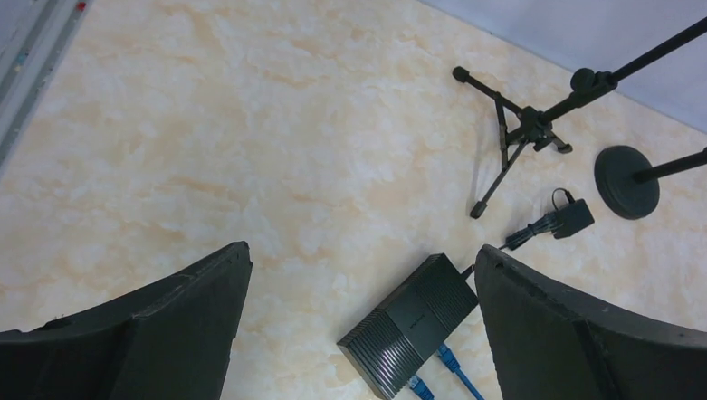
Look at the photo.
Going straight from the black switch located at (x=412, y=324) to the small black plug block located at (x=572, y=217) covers 255 mm.
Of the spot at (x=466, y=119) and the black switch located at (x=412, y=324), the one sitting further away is the spot at (x=466, y=119).
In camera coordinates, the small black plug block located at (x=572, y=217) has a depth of 474 mm.
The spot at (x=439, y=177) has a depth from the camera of 457 mm.
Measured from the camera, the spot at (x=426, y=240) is 431 mm away.
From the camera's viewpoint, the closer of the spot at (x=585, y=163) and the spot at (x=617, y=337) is the spot at (x=617, y=337).
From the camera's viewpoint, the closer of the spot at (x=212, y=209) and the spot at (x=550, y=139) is the spot at (x=212, y=209).
